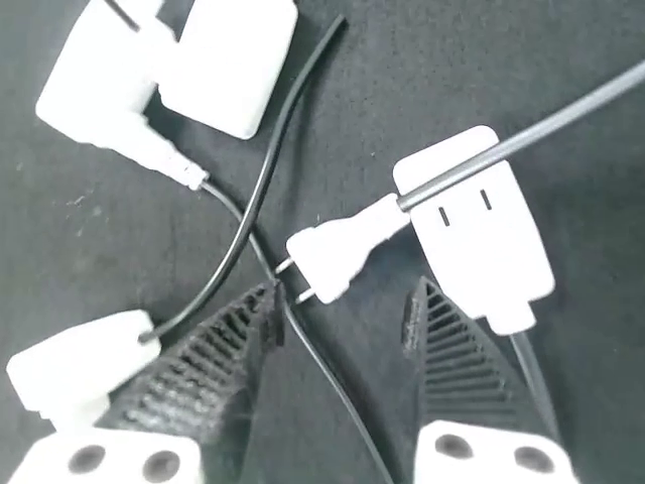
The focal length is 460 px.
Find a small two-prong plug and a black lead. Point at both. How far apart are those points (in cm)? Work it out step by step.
Small two-prong plug: at (335, 257), depth ≈ 14.1 cm
Black lead: at (253, 216), depth ≈ 16.0 cm
Gap across the image ≈ 3.1 cm
Depth gap = 16.0 - 14.1 = 1.9 cm
Distance = sqrt(gap across the image^2 + depth gap^2) = sqrt(3.1^2 + 1.9^2) = 3.6 cm
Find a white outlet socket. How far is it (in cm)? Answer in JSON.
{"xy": [474, 227], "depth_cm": 12.8}
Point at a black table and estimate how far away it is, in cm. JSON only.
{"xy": [504, 61], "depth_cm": 14.0}
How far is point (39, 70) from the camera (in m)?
0.19
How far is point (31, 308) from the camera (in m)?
0.20
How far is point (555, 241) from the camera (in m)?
0.14
